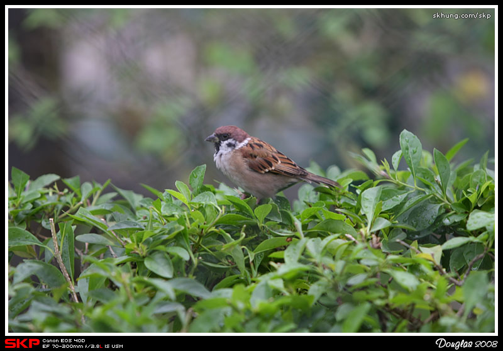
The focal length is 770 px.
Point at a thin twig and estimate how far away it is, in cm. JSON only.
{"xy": [443, 270], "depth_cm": 67.1}
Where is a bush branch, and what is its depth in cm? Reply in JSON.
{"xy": [61, 260], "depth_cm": 73.3}
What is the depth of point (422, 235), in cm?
74.2
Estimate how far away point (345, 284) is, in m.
0.65
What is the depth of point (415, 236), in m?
0.75
